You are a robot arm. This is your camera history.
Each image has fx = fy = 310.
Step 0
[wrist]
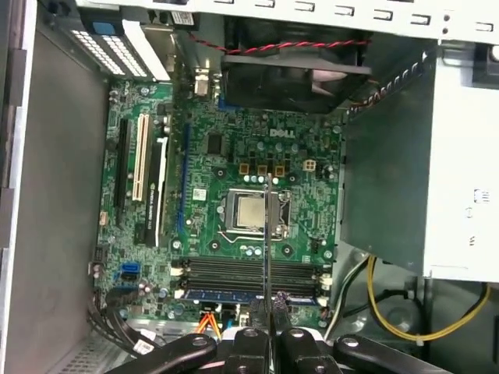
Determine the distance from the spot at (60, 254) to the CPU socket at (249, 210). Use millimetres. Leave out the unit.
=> 173
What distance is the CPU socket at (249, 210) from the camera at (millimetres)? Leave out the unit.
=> 317
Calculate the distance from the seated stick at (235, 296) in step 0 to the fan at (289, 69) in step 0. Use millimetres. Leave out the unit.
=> 216
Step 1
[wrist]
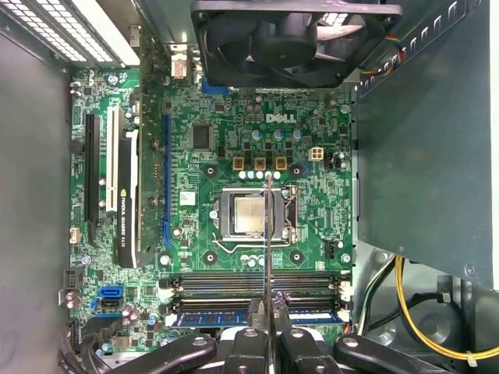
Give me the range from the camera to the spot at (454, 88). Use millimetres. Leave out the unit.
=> 157
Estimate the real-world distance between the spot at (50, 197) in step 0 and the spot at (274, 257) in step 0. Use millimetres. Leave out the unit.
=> 210
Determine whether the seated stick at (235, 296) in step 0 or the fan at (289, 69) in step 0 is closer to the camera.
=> fan
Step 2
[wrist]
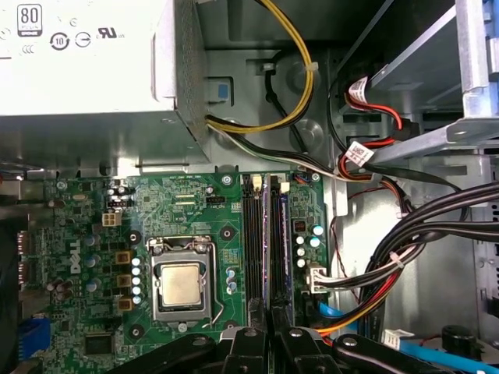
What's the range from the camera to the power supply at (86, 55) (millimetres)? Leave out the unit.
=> 110
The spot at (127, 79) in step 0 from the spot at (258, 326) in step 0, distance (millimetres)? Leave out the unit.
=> 285
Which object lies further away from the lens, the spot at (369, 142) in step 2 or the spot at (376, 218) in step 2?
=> spot at (376, 218) in step 2
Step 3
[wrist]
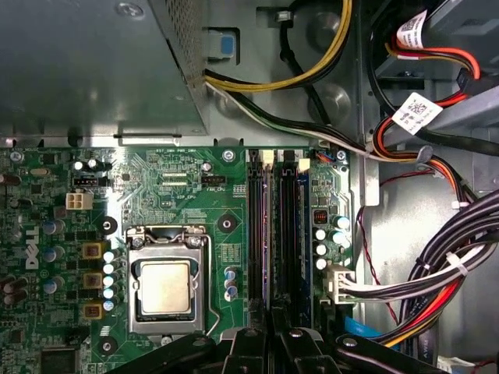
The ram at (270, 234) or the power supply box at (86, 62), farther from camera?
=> ram
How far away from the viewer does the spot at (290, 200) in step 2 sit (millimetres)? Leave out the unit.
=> 255
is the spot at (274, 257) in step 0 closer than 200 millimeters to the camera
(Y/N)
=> N
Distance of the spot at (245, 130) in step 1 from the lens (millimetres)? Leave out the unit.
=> 271
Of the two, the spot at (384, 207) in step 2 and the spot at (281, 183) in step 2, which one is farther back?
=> spot at (384, 207) in step 2
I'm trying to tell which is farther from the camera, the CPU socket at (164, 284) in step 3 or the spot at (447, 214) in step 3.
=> spot at (447, 214) in step 3
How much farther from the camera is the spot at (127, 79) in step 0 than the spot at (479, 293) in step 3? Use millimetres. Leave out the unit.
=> 97
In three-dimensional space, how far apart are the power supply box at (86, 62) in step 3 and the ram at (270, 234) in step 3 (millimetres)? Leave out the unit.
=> 132
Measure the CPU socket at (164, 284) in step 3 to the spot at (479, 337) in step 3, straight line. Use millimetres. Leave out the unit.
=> 225
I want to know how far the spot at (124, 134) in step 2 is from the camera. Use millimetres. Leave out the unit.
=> 144
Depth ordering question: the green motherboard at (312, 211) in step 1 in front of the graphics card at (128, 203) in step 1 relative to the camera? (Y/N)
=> N
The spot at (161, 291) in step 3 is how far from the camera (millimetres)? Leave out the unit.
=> 188
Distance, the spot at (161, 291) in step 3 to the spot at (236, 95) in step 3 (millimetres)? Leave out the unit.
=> 128
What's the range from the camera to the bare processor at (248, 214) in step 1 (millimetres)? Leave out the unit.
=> 264
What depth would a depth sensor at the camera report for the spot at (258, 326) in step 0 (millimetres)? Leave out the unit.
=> 133
